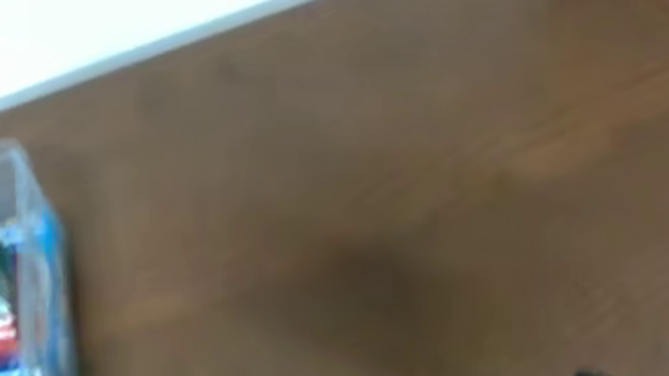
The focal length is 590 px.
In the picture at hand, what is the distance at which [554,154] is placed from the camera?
20.98 inches

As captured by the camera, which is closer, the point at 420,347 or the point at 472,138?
the point at 420,347

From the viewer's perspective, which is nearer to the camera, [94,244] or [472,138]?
[94,244]

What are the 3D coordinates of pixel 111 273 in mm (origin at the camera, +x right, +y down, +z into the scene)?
(-196, 75, 495)

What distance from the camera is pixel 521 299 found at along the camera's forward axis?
45.2 centimetres

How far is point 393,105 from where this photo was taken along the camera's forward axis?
1.928 ft

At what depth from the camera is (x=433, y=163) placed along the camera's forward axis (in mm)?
540

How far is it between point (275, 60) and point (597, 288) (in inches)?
15.32

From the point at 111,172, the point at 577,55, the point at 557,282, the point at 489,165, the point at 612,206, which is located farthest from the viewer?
the point at 577,55

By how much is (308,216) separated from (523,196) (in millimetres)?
181

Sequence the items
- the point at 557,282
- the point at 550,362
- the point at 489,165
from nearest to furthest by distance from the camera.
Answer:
the point at 550,362 → the point at 557,282 → the point at 489,165

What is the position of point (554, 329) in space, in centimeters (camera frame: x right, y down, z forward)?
(15.6, 10.2, 43.5)

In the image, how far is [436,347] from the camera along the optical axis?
43.3 centimetres

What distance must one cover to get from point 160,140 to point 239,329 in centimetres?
23.6

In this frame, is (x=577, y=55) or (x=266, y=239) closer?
(x=266, y=239)

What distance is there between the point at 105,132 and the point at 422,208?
0.34 m

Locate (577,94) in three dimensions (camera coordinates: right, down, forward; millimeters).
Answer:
(225, -87, 575)

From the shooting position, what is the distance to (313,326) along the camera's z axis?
45.0 centimetres

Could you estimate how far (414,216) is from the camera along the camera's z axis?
506mm

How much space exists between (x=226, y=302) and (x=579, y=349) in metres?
0.26

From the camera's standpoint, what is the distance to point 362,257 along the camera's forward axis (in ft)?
1.59

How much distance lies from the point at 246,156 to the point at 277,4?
8.99 inches

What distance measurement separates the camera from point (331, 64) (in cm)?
63.5
